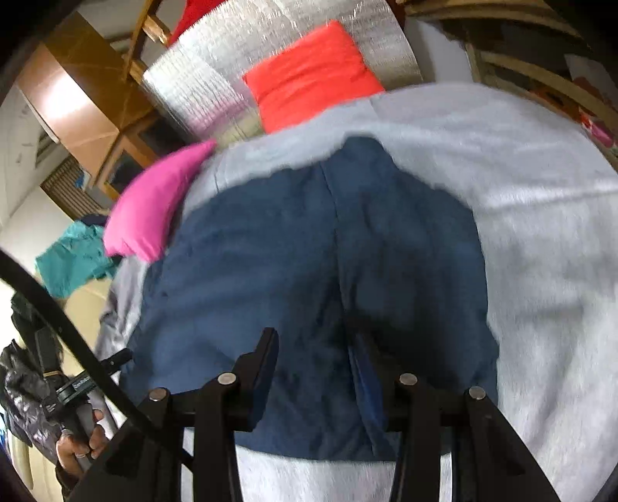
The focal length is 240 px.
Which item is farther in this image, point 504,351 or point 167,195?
point 167,195

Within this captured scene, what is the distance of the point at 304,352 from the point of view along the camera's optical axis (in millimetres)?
150

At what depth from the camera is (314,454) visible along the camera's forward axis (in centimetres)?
12.5

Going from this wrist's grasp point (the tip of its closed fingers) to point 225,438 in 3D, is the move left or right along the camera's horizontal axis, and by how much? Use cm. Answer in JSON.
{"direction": "left", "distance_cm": 2.5}

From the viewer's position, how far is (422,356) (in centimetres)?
12.0

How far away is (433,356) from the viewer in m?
0.118

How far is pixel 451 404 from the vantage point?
6.4 cm

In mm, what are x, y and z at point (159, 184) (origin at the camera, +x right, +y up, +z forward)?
(-398, 226, 493)

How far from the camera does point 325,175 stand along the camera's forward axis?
8.53 inches

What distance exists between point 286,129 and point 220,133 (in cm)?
47.8

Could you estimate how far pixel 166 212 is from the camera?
507 mm

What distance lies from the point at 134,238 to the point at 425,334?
2.079ft

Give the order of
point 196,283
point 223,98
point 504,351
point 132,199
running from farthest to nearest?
point 223,98 > point 132,199 > point 196,283 > point 504,351

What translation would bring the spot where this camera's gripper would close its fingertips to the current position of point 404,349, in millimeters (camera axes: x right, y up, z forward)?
(52, -9, -4)

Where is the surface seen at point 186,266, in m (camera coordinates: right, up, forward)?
(-0.137, 0.005, 0.232)

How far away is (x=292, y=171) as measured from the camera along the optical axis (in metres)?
0.240

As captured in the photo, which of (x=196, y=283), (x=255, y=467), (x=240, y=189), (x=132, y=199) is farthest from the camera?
(x=132, y=199)

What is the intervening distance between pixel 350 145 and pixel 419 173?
3.44 inches

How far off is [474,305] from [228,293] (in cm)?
19.0

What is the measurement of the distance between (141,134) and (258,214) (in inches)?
36.96

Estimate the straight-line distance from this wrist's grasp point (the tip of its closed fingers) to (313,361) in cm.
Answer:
2.8

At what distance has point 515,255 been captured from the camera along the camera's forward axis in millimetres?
141

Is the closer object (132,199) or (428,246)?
(428,246)

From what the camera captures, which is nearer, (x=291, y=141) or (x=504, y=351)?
(x=504, y=351)

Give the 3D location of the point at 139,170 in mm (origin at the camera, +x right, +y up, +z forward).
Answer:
(-745, 436, 750)

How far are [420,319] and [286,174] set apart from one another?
0.642 feet

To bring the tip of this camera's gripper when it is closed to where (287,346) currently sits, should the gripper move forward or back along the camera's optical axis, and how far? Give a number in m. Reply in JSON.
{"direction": "forward", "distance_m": 0.025}
